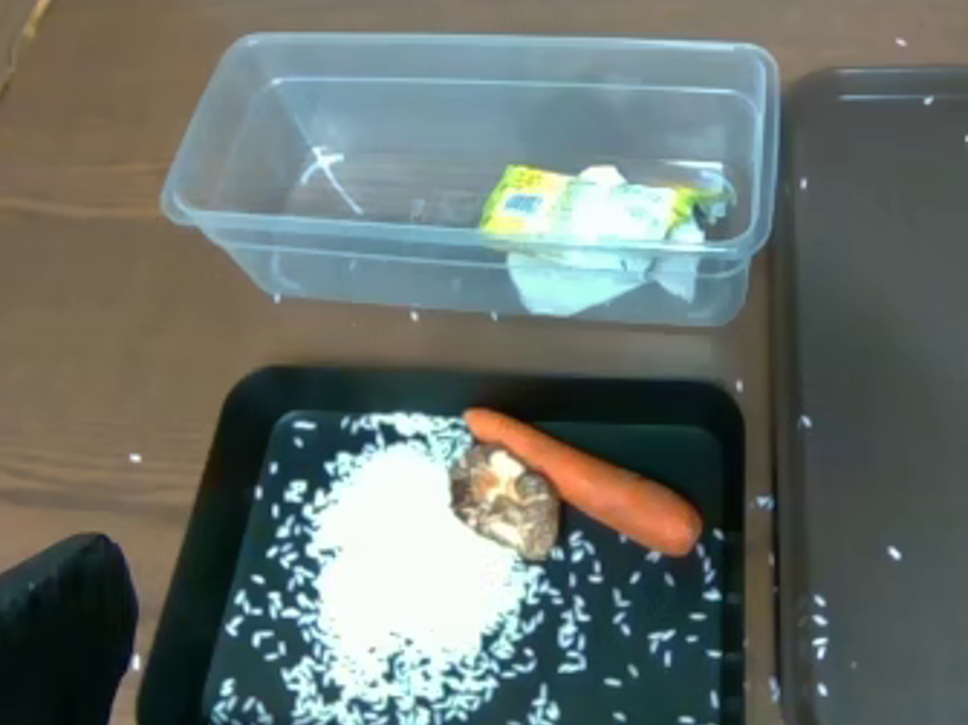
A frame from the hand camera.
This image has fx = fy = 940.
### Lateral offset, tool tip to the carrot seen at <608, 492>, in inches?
About 0.6in to the right.

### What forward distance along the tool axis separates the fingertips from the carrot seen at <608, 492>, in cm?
Close to 28.6cm.

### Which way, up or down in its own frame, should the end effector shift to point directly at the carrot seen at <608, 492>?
It's down in the gripper's frame.

